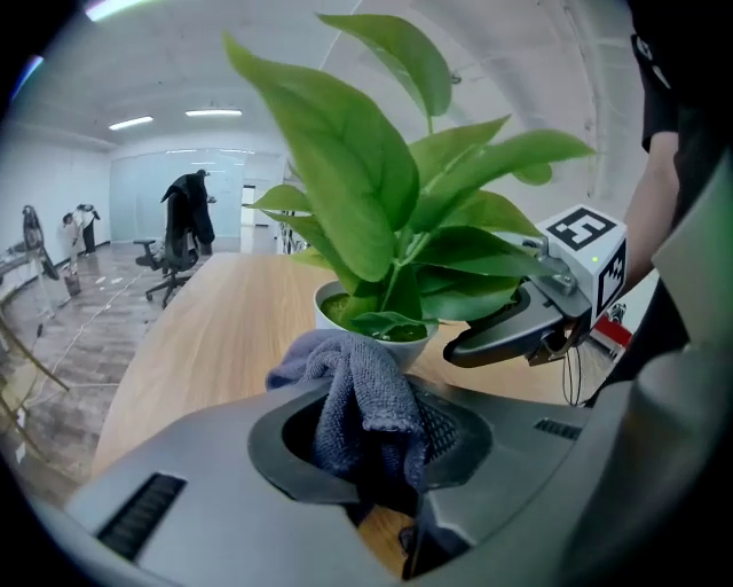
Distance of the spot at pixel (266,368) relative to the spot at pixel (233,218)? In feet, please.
17.0 ft
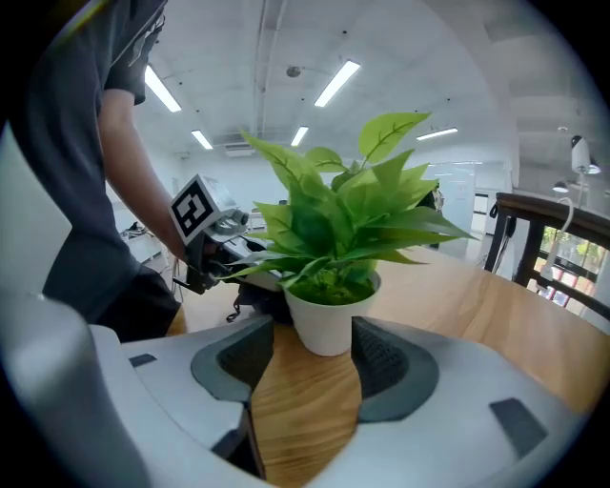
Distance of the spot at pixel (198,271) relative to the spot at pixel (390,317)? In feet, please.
1.0 ft
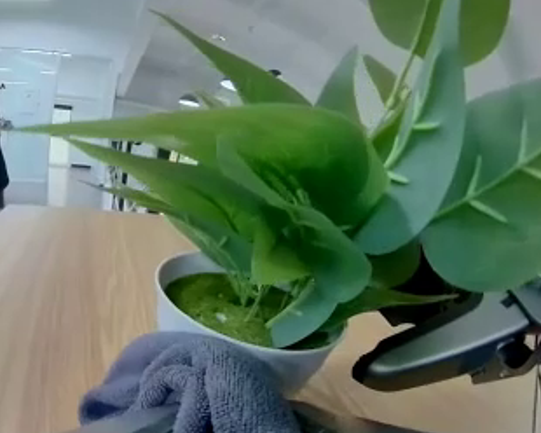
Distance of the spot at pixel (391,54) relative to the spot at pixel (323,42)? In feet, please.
4.1 ft
